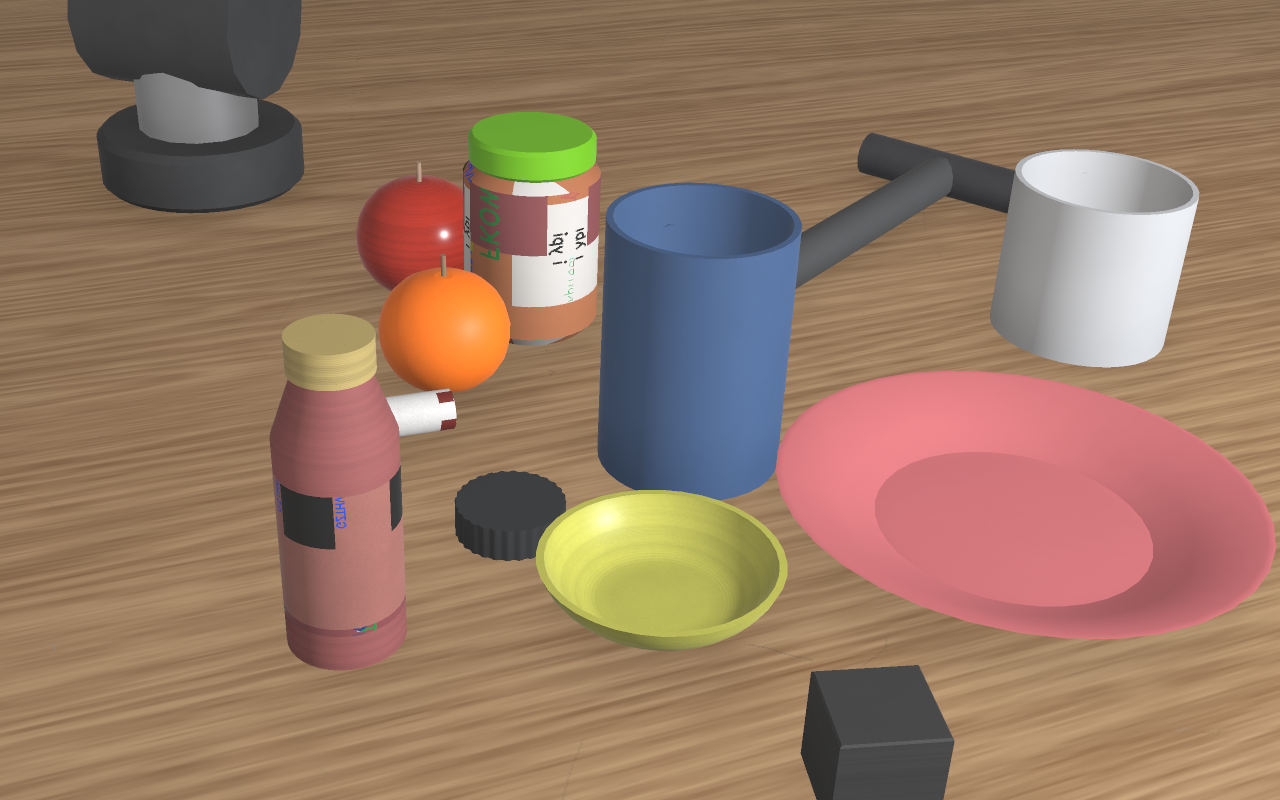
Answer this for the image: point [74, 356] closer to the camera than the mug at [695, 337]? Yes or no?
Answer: no
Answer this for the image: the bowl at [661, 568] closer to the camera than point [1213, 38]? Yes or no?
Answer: yes
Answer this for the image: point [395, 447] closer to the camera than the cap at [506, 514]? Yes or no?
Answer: yes
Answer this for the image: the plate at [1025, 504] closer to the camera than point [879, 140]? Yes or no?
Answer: yes
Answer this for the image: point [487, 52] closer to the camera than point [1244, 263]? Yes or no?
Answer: no
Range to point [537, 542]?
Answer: 60.0cm
